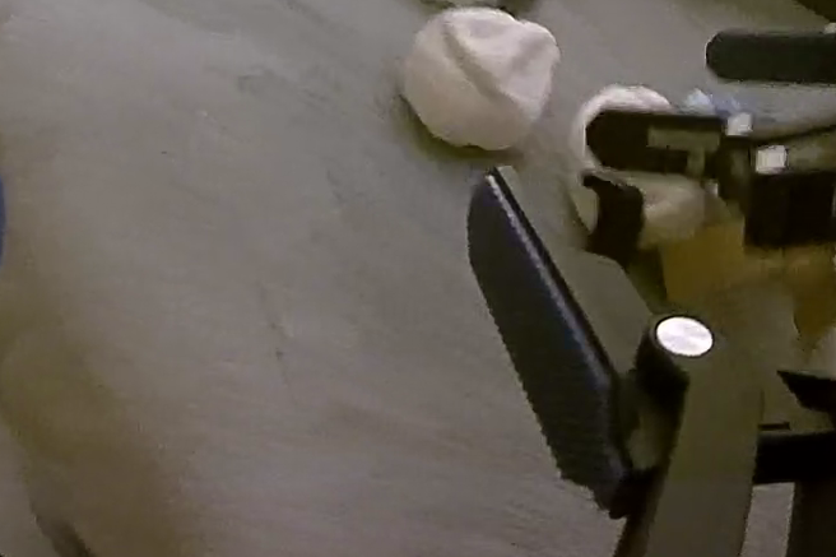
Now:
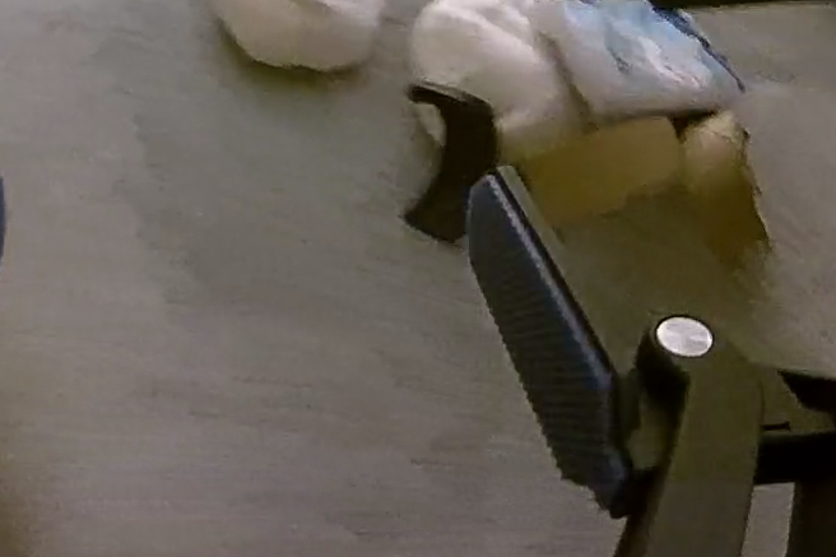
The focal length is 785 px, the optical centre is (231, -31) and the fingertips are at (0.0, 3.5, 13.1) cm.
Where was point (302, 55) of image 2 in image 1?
[477, 137]
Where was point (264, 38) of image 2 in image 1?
[448, 120]
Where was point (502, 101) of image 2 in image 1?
[652, 191]
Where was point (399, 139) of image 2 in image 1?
[552, 218]
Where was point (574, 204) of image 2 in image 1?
[693, 282]
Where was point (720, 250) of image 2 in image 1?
[802, 329]
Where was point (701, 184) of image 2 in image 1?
[797, 273]
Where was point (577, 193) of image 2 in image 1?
[698, 272]
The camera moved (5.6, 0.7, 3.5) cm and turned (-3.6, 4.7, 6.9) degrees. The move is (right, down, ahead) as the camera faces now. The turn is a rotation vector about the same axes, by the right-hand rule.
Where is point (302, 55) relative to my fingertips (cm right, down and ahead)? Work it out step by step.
Same point in image 1: (477, 137)
Lens distortion: too large to triangulate
Depth by eye ~ 28.1 cm
Right of the camera = (x - centre x) * depth / focal length = (302 - 231) * 28.1 / 785 = 2.5 cm
Down from the camera = (y - centre y) * depth / focal length = (55 - (-31)) * 28.1 / 785 = 3.1 cm
From the fingertips = (right, down, depth) - fingertips = (2.5, 3.1, 28.1) - (0.0, 3.5, 13.1) = (2.5, -0.4, 15.0) cm
Would the fingertips close on that exact spot? no
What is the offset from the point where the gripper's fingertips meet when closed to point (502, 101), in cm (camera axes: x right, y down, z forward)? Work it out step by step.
Same point in image 1: (652, 191)
Lens distortion: too large to triangulate
Depth by eye ~ 24.1 cm
Right of the camera ~ 8.8 cm
Down from the camera ~ 4.3 cm
From the fingertips = (right, down, depth) - fingertips = (8.8, 4.3, 24.1) - (0.0, 3.5, 13.1) = (8.8, 0.8, 11.0) cm
Would the fingertips close on that exact spot? no
